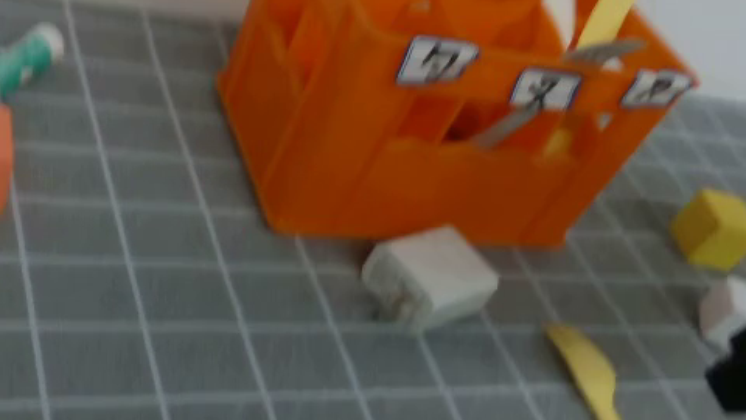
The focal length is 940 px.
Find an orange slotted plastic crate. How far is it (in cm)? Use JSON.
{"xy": [358, 154], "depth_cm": 43.1}
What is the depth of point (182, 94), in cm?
52.1
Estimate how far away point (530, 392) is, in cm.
45.8
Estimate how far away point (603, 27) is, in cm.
51.1
